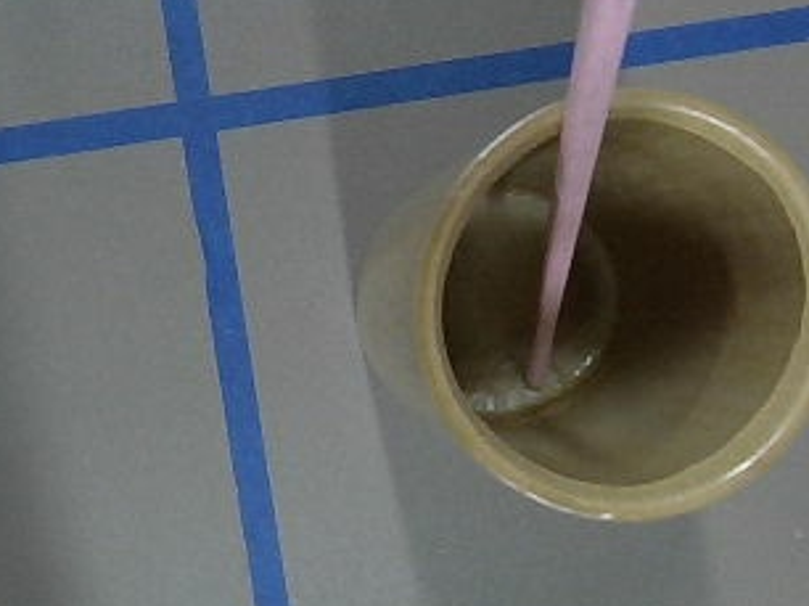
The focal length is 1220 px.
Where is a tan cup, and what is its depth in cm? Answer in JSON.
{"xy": [701, 329], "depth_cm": 28.7}
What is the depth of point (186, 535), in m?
0.357
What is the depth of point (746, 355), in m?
0.256
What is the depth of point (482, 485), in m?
0.360
